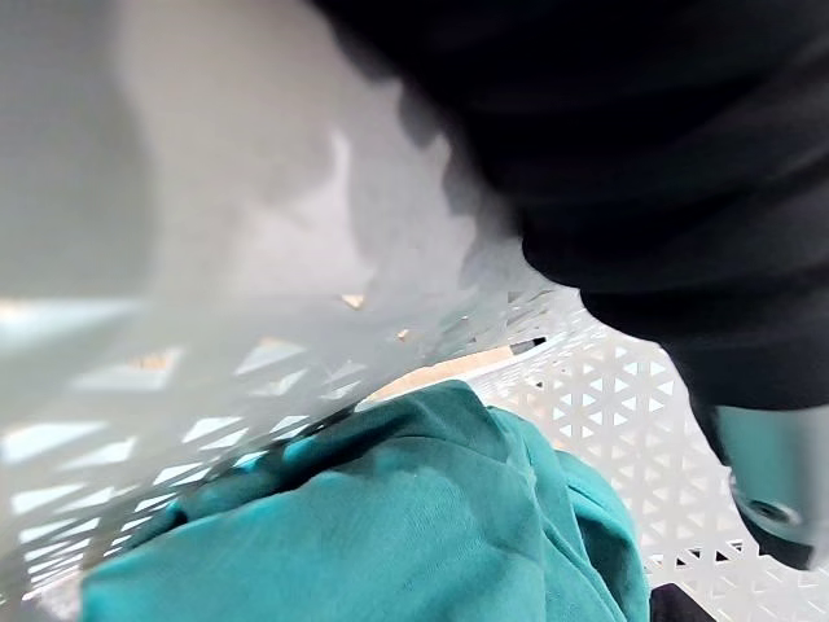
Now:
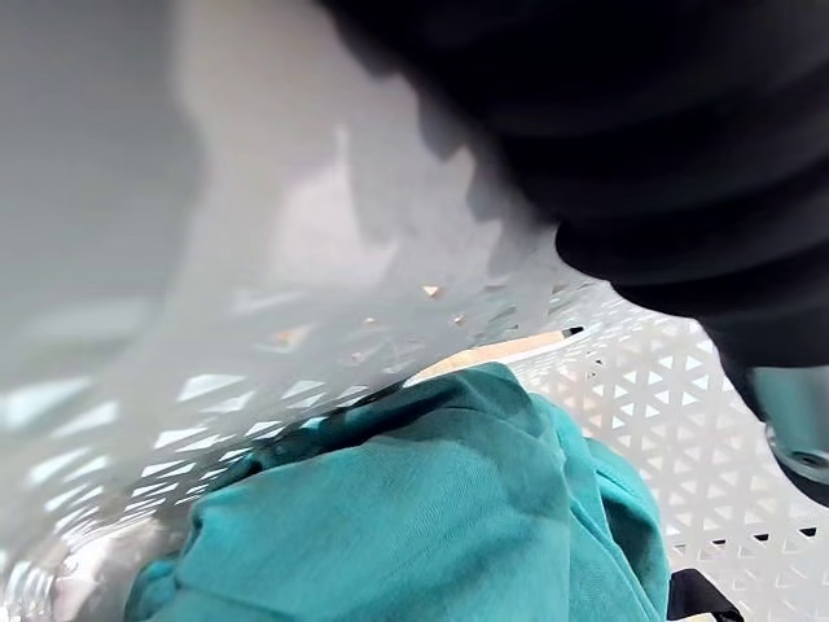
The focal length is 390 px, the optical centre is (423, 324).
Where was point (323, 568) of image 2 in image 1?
out of view
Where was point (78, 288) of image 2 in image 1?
out of view
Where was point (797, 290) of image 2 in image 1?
on the gripper
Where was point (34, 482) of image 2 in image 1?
out of view
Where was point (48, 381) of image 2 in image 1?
out of view
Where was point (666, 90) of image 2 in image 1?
on the gripper
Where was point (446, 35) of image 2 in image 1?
on the gripper
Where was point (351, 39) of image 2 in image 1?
on the gripper
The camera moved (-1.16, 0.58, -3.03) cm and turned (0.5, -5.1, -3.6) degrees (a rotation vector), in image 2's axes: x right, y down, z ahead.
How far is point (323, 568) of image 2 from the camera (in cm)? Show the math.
Match in image 1: out of view, so can't triangulate
Depth by eye ≈ 8.7 cm
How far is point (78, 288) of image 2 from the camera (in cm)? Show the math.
Match in image 1: out of view, so can't triangulate
Depth by eye ≈ 3.6 cm
